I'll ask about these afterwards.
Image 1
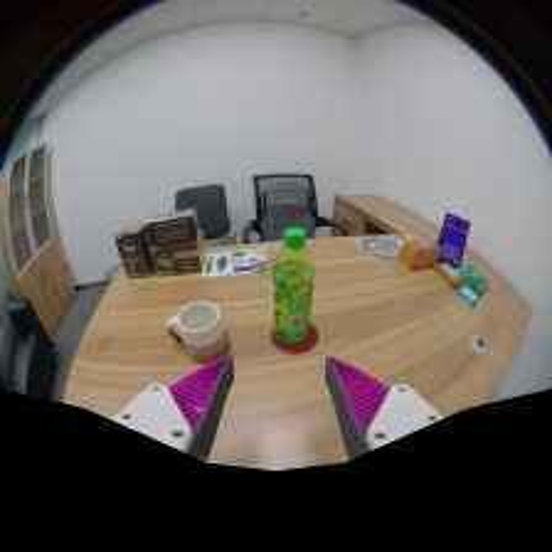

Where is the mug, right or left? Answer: left
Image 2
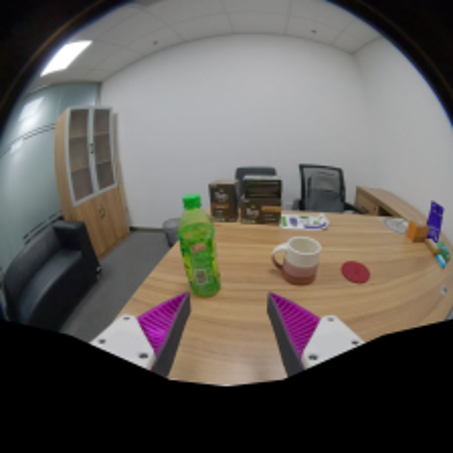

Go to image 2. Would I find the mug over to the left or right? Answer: right
